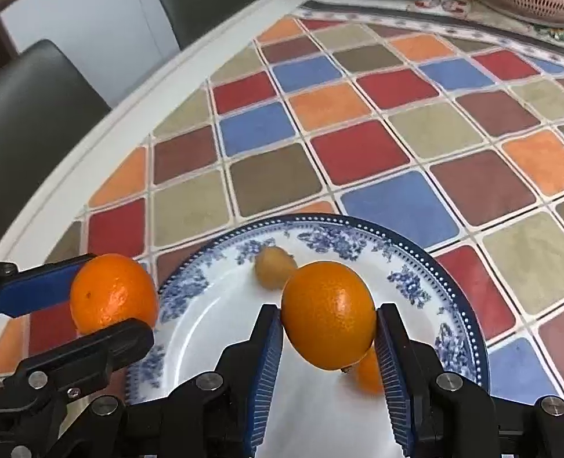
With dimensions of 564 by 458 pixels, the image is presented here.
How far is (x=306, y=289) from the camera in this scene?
0.113 m

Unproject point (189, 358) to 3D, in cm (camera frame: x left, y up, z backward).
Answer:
(6.1, -8.2, -21.4)

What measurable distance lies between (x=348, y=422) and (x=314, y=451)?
0.025 m

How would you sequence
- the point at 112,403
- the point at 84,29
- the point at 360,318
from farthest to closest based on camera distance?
1. the point at 84,29
2. the point at 360,318
3. the point at 112,403

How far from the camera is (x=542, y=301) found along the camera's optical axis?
18.2 centimetres

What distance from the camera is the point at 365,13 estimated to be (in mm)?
465

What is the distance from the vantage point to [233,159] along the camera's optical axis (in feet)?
1.048

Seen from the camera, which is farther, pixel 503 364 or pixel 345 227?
pixel 345 227

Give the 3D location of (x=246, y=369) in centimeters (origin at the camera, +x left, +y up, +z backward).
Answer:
(1.0, -3.6, -8.7)

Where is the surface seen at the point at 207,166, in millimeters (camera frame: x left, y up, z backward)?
(69, 56, -321)

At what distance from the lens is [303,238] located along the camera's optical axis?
24.0 cm

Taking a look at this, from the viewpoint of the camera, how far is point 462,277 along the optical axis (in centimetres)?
20.8

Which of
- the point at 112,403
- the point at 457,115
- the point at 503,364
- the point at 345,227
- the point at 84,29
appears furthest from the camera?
the point at 84,29

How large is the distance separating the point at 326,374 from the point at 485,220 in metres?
0.154

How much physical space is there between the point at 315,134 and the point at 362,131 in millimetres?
43

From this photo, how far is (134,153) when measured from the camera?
363 millimetres

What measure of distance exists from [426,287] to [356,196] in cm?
9.4

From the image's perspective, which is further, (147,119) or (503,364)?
(147,119)

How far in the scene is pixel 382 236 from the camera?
8.80 inches

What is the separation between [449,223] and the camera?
0.232m

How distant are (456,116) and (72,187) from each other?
41.4cm

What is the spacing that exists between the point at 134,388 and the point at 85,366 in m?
0.118

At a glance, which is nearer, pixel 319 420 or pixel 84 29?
pixel 319 420
